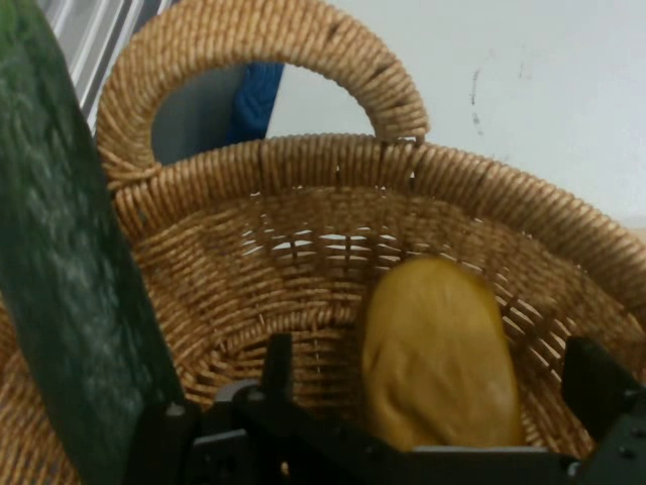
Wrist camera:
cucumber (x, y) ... 62,303
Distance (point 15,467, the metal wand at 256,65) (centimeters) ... Not visible.
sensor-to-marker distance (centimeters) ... Not found.
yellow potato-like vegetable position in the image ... 439,354
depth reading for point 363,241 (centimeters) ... 23.6
